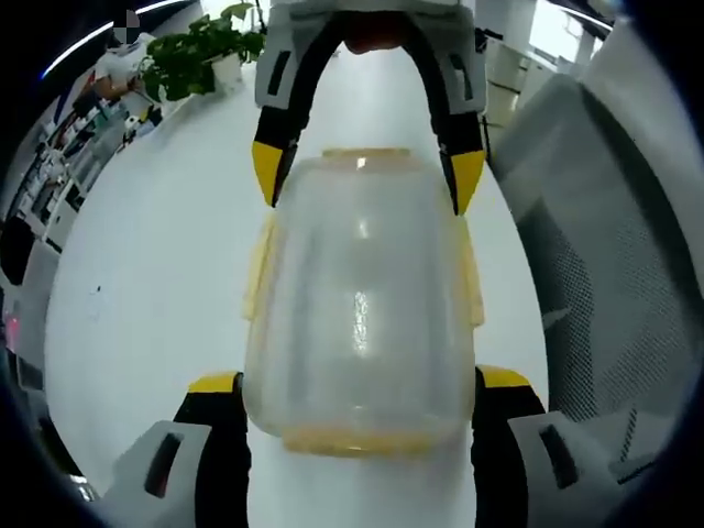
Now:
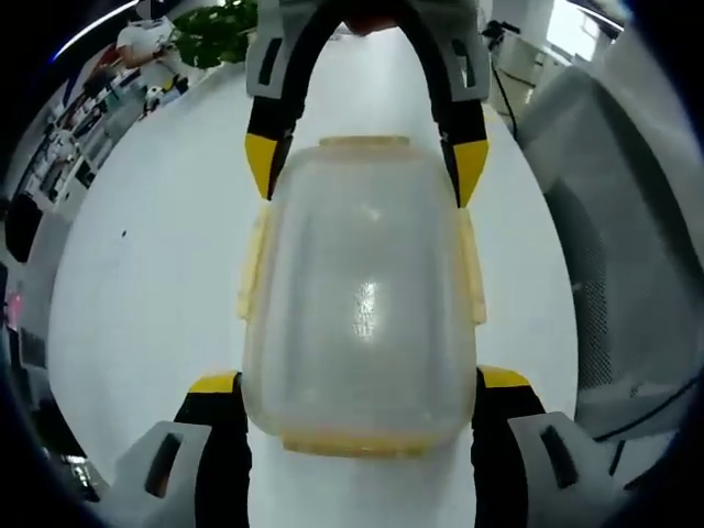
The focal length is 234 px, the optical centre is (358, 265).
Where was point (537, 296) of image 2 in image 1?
hidden
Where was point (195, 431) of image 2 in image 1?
on the gripper
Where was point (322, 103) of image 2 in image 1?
hidden
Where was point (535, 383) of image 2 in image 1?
hidden
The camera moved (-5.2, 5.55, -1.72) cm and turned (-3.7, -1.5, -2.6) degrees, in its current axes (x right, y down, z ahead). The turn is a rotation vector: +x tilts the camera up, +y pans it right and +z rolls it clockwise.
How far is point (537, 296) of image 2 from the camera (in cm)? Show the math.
Match in image 1: hidden, so can't triangulate
Depth by eye ~ 16.7 cm
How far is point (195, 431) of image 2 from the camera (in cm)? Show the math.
Match in image 1: it moves with the camera, so can't triangulate
Depth by eye ~ 4.8 cm
